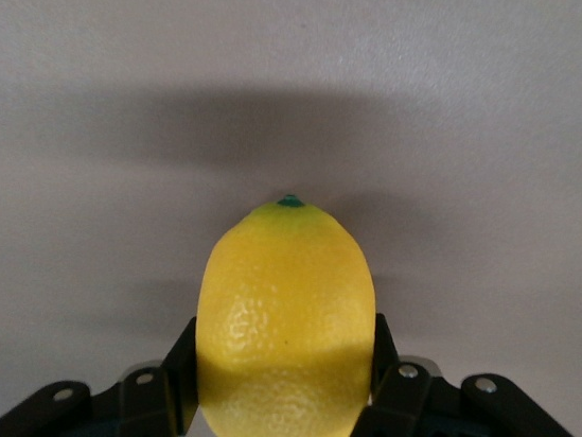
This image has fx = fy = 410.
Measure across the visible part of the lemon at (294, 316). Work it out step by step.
Actual size ~ 5.5 cm
Endpoints: (197, 316), (374, 316)
Apparent size = 374 - 197 = 177 px
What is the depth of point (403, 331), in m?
0.19
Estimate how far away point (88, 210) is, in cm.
18.1
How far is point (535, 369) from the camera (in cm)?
18.8
